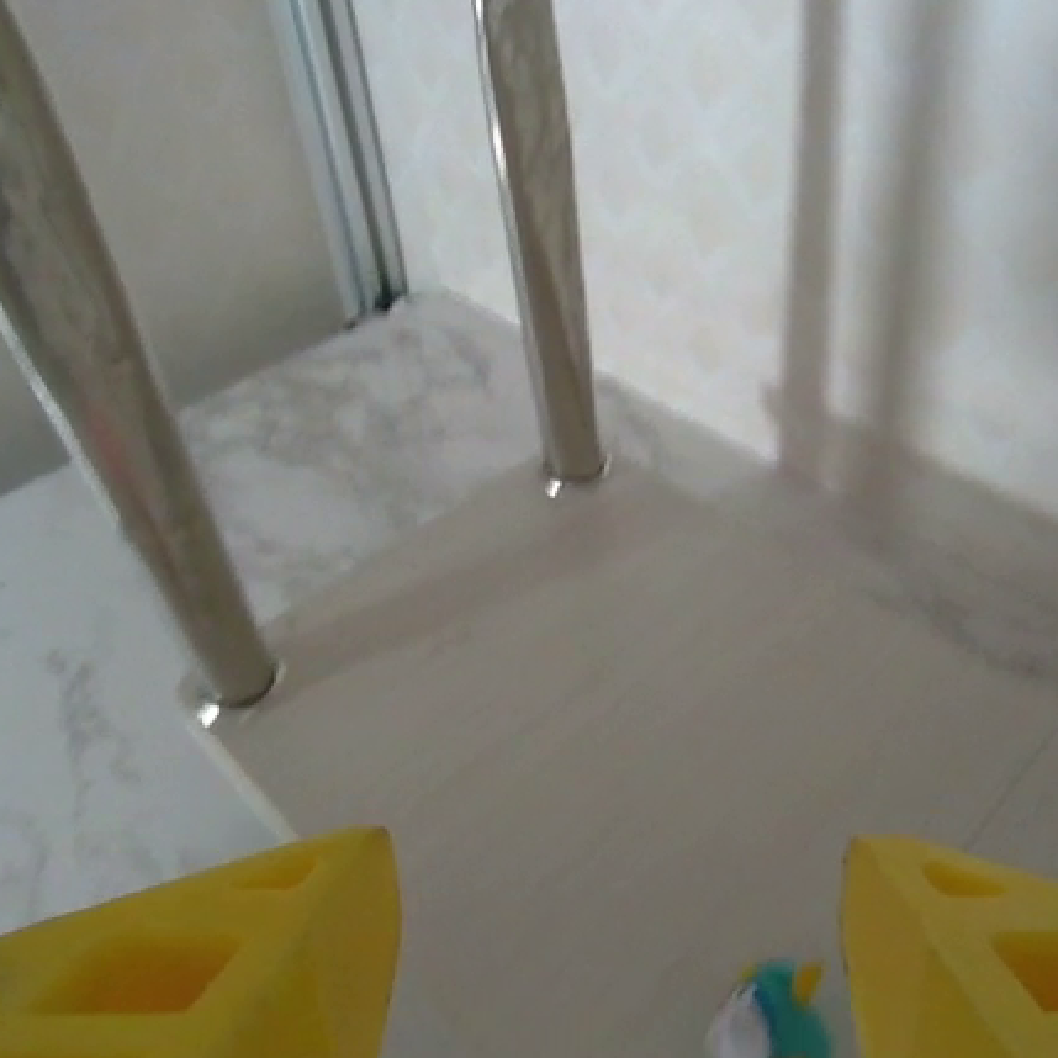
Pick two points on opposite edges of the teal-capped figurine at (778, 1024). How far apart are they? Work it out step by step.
Physical size ≈ 2.5 cm
Endpoints: (713, 1024), (824, 1024)
Size in the image = 824 − 713 = 111 px
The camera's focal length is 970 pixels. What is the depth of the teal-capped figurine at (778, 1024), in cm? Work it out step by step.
Distance from the camera = focal length × physical size / size in the image = 970 × 2.5 / 111 = 21.8 cm
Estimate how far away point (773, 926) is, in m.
0.264
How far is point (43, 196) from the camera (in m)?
0.223
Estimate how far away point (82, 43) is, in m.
0.537
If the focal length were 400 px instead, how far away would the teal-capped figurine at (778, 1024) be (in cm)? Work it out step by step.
Distance from the camera = focal length × physical size / size in the image = 400 × 2.5 / 111 = 9.0 cm
